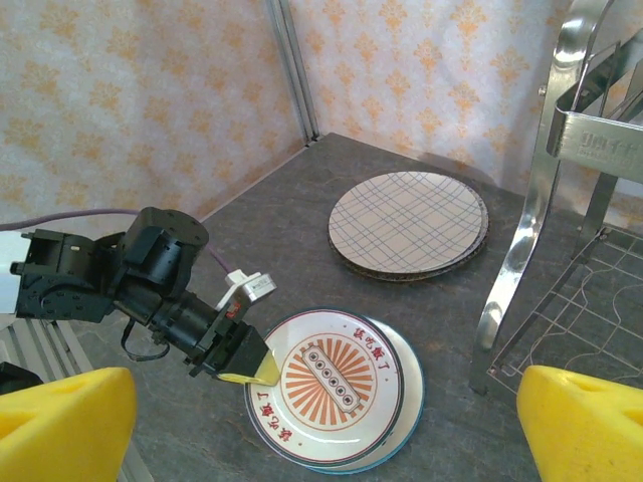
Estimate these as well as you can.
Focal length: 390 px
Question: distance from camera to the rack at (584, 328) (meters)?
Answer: Approximately 0.461 m.

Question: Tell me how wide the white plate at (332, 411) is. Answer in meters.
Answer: Just about 0.142 m.

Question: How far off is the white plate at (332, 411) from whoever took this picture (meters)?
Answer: Close to 0.434 m.

